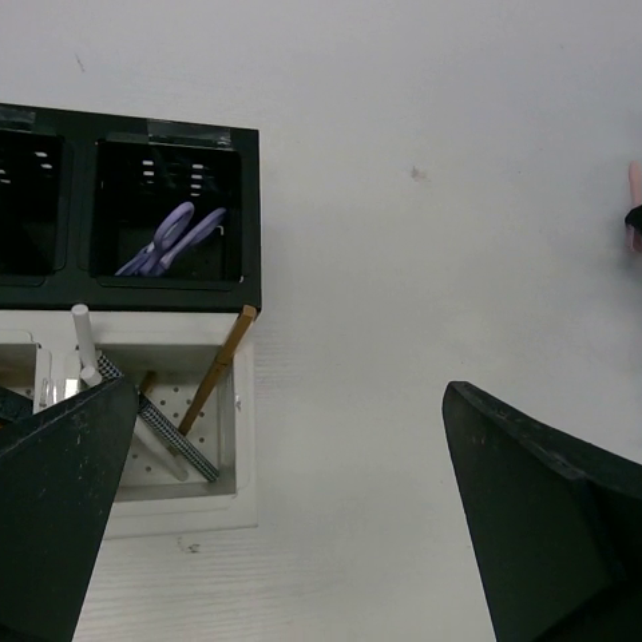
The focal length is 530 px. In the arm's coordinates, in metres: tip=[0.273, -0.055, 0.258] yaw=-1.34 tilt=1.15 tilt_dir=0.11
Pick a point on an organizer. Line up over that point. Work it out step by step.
Organizer: pixel (90, 183)
Where the gripper would land: (238, 418)
Gap right in the picture ≈ -0.080 m
Gap up in the picture ≈ 0.114 m
Picture right, in the arm's axes = (cos(yaw), sin(yaw)) = (cos(-1.34), sin(-1.34)) = (0.229, -0.973)
Picture up, in the arm's axes = (-sin(yaw), cos(yaw)) = (0.973, 0.229)
Move = gap right × picture right + gap up × picture up = -0.080 × (0.229, -0.973) + 0.114 × (0.973, 0.229) = (0.093, 0.104) m
New position = tip + move = (0.273, -0.055) + (0.093, 0.104) = (0.366, 0.049) m
Length of the move = √(0.093² + 0.104²) = 0.140 m
Already lined up (within 0.02 m)? 0.140 ≥ 0.02, so no
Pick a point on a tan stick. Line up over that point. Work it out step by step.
Tan stick: pixel (224, 360)
Where the gripper would land: (238, 418)
Gap right in the picture ≈ -0.008 m
Gap up in the picture ≈ 0.029 m
Picture right, in the arm's axes = (cos(yaw), sin(yaw)) = (cos(-1.34), sin(-1.34)) = (0.229, -0.973)
Picture up, in the arm's axes = (-sin(yaw), cos(yaw)) = (0.973, 0.229)
Move = gap right × picture right + gap up × picture up = -0.008 × (0.229, -0.973) + 0.029 × (0.973, 0.229) = (0.026, 0.014) m
New position = tip + move = (0.273, -0.055) + (0.026, 0.014) = (0.299, -0.041) m
Length of the move = √(0.026² + 0.014²) = 0.030 m
Already lined up (within 0.02 m)? 0.030 ≥ 0.02, so no
